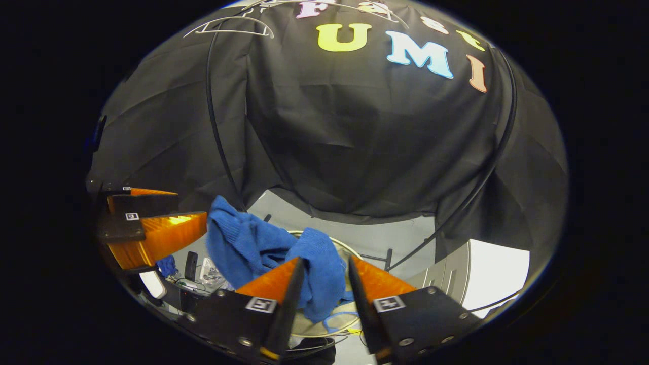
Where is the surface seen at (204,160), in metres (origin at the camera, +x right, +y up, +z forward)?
(-0.710, 0.171, 0.746)

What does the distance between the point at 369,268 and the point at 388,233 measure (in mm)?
1005

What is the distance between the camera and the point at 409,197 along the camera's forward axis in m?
1.007

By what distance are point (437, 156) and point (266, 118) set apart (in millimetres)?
990

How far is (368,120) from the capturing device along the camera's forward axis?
2.304ft

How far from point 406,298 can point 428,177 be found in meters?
1.028

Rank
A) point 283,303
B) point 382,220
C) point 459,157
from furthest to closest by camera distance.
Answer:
point 382,220 > point 459,157 > point 283,303

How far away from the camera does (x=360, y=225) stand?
3.443ft

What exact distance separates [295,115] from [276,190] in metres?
0.557

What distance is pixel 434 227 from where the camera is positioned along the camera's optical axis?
1.010 m

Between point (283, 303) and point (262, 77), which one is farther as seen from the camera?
point (262, 77)

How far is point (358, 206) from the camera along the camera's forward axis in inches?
42.87

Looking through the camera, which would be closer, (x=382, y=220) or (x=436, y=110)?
(x=436, y=110)

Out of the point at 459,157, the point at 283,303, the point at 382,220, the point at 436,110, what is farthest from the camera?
the point at 382,220

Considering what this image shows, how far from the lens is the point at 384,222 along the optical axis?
3.473 ft

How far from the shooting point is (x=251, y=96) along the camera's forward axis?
2.310ft

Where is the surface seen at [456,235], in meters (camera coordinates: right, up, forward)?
(0.928, -0.399, 0.831)

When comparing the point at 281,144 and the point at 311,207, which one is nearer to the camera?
the point at 281,144

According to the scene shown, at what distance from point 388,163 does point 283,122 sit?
0.614 m

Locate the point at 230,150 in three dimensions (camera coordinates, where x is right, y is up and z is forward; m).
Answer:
(-0.578, 0.244, 0.847)

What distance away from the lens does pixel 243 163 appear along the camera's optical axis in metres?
0.928

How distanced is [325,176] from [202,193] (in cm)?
82.4

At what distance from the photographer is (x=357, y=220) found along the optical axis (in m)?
1.076
